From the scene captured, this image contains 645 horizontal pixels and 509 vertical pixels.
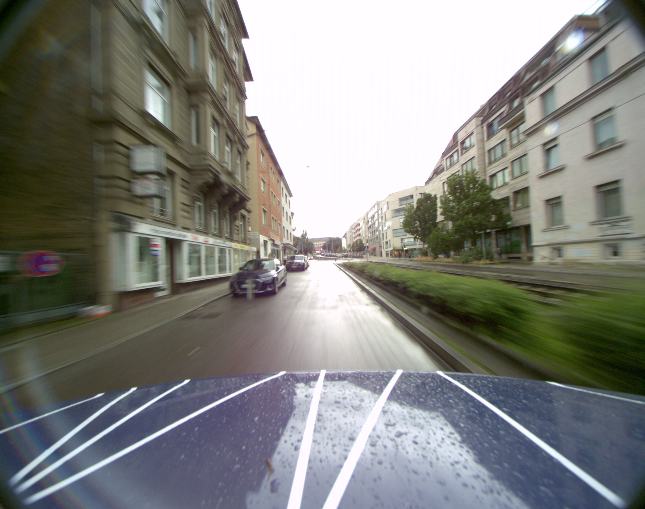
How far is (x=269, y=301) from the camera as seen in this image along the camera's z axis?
832cm

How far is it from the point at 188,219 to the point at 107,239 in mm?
3804

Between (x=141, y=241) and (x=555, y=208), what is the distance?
25356 mm

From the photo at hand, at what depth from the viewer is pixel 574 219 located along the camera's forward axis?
15.4m

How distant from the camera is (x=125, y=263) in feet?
20.6

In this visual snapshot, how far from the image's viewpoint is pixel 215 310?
23.5ft

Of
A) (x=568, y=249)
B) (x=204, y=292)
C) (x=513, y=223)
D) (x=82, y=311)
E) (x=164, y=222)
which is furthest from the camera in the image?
(x=513, y=223)

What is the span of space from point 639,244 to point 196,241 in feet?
74.7

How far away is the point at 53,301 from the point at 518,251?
33.7 meters

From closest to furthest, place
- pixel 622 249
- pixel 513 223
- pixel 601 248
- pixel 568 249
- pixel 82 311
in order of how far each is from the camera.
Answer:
1. pixel 82 311
2. pixel 622 249
3. pixel 601 248
4. pixel 568 249
5. pixel 513 223

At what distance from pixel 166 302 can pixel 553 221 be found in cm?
2517

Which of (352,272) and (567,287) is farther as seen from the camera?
(352,272)

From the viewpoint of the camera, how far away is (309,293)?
32.1 feet

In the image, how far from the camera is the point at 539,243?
17893 millimetres

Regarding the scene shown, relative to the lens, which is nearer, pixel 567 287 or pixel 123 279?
pixel 123 279

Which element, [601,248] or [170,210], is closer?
[170,210]

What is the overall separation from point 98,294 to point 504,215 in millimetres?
29915

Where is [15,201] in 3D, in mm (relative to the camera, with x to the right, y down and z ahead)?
(-8699, -1572, 6389)

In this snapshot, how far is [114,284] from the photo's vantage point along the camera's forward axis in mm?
6265

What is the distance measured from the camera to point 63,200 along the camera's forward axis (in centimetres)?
639

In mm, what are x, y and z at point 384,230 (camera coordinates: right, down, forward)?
(19860, -8749, 73993)

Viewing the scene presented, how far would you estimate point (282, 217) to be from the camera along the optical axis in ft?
110

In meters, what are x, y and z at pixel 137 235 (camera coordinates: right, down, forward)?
(-5.45, -0.61, 6.65)
